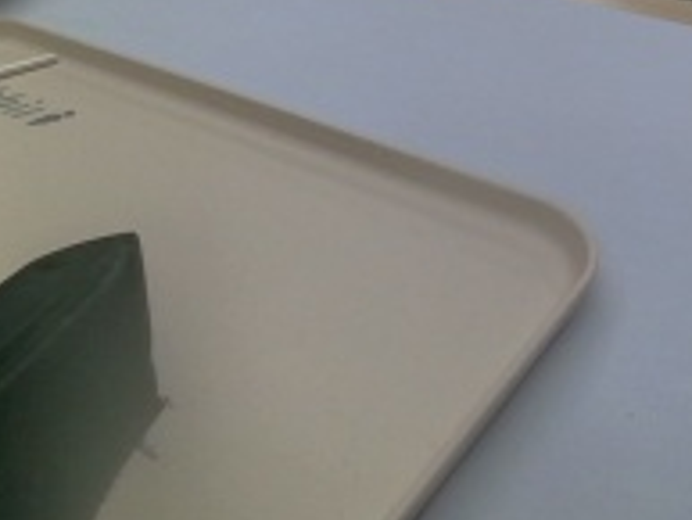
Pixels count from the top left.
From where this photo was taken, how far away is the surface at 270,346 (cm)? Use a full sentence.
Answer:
The depth of the surface at 270,346 is 23.1 cm.
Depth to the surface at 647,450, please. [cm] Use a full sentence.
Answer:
The surface at 647,450 lies at roughly 19.4 cm from the camera.
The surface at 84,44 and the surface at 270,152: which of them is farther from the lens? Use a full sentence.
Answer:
Of the surface at 84,44 and the surface at 270,152, the camera is farther from the surface at 84,44.
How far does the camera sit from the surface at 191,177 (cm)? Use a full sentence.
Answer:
The camera sees the surface at 191,177 at a depth of 30.7 cm.
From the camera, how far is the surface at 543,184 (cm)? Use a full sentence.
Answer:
Seen from the camera, the surface at 543,184 lies at a depth of 29.4 cm.
